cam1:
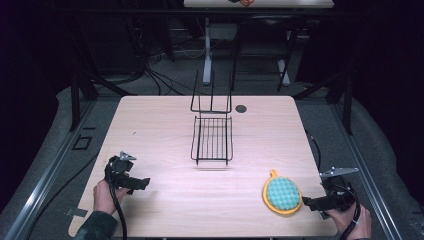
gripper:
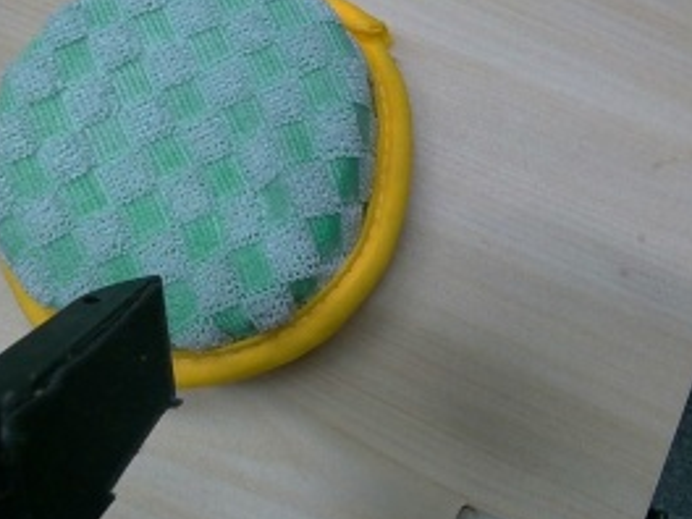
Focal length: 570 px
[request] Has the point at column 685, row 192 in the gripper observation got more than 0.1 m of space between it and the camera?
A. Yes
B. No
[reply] A
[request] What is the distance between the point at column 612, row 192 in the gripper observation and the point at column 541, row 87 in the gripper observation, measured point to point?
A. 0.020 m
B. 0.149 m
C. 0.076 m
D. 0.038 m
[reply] D
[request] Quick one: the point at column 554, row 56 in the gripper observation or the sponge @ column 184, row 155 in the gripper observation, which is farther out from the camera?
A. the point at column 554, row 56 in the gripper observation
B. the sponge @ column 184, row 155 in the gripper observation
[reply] A
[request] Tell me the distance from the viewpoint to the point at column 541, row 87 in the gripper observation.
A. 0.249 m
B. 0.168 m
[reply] B
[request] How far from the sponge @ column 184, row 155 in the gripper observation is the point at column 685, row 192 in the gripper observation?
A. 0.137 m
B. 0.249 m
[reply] A
